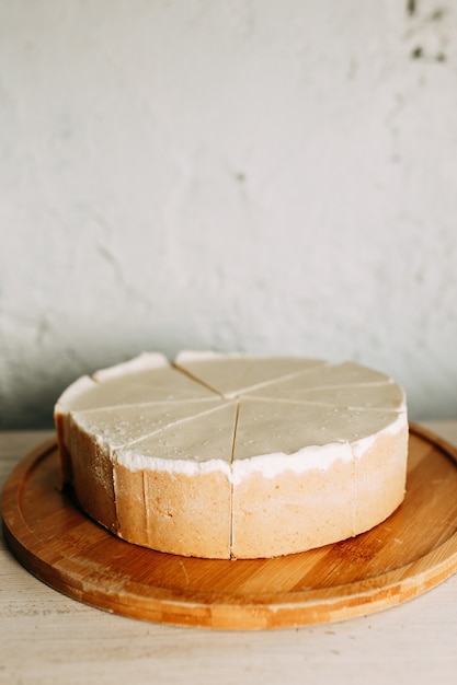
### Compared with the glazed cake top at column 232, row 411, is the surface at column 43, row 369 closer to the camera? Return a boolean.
false

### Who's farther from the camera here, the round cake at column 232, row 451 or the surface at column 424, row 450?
surface at column 424, row 450

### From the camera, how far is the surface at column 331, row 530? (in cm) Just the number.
66.0

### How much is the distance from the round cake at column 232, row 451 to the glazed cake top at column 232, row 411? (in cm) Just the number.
6.8

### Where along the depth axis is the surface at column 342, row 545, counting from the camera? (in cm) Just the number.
66.1

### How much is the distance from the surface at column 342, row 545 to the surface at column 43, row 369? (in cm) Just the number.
37.3

